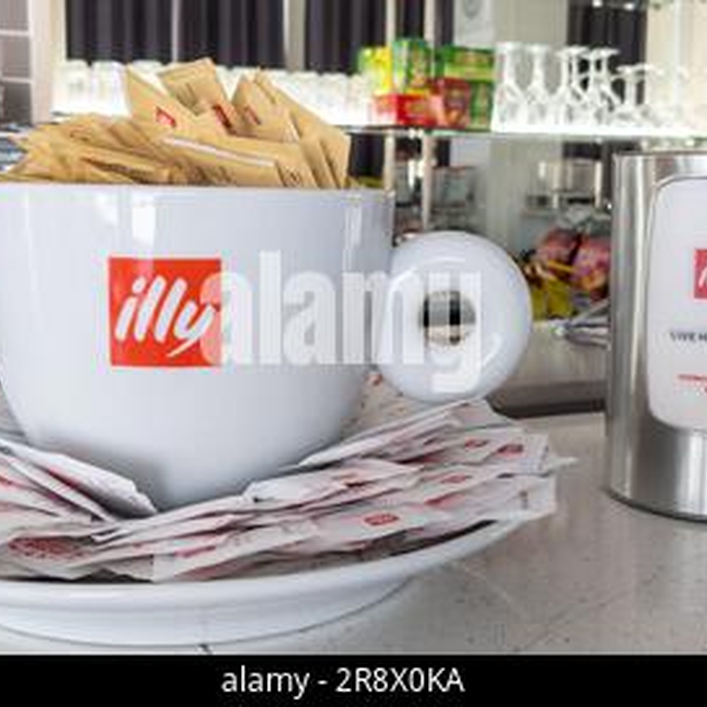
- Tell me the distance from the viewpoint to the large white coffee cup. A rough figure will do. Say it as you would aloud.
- Twenty-nine inches
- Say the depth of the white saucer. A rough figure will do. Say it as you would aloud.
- Twenty-six inches
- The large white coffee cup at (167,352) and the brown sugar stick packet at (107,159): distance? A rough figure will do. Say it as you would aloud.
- Four inches
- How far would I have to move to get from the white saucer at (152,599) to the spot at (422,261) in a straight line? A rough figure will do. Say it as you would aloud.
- Nine inches
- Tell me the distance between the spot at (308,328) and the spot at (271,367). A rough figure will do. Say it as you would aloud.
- One inch
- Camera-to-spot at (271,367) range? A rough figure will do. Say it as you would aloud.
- Twenty-nine inches
